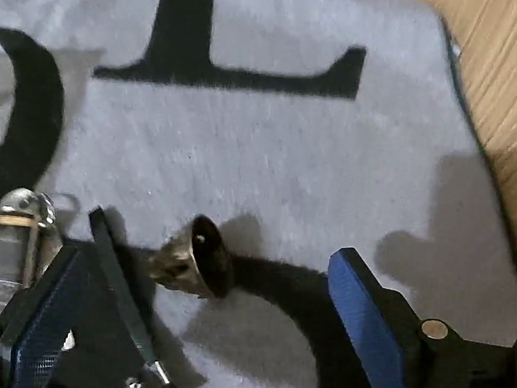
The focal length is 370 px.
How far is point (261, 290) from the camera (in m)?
0.151
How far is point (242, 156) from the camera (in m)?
0.190
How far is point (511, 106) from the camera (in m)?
0.161
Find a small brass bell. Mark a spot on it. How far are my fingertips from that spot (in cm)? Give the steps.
Where the fingertips would meet: pixel (211, 261), depth ≈ 12.9 cm
Small brass bell: pixel (197, 258), depth ≈ 14.0 cm
Forward = object depth - fingertip depth = 14.0 - 12.9 = 1.1 cm
Right of the fingertips ≈ -0.5 cm
Down from the fingertips ≈ 0.1 cm
Distance = √(forward² + right² + down²) = √(1.1² + (-0.5)² + 0.1²) = 1.2 cm
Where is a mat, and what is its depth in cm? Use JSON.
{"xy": [278, 133], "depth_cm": 19.8}
